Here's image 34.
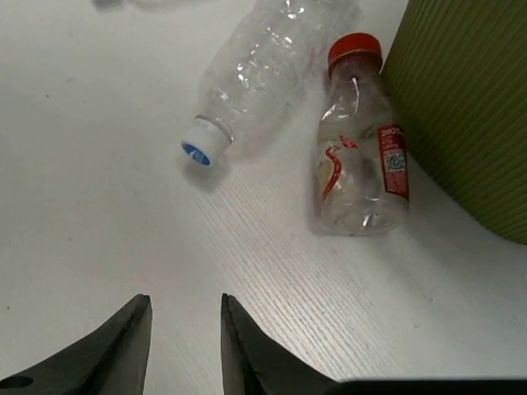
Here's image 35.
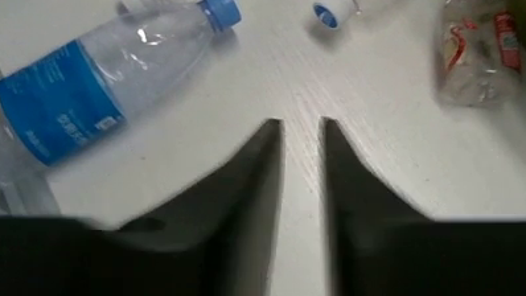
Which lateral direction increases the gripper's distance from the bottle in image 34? left
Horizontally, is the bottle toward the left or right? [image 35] left
